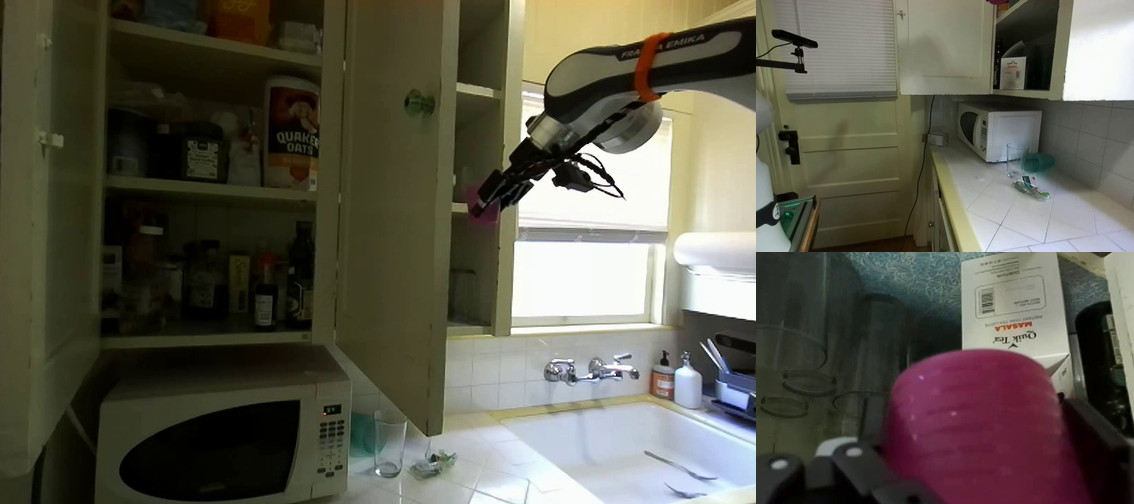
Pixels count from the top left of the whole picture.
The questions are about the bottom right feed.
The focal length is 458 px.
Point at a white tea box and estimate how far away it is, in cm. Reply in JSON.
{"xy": [1011, 295], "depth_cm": 44.5}
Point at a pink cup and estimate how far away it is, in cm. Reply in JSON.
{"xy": [983, 444], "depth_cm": 13.1}
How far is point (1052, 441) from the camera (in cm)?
13.8
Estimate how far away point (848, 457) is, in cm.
11.9
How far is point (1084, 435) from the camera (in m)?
0.147
